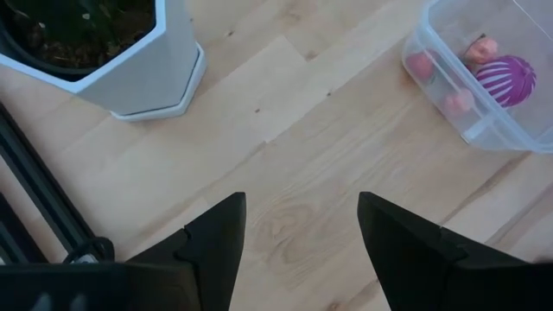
If someone accidentally deleted half the image and the purple striped ball survived, which half went, right or left?
=> Left
One statement says the purple striped ball is right of the image centre; another says it is left. Which should be accepted, the second or the first?
=> The first
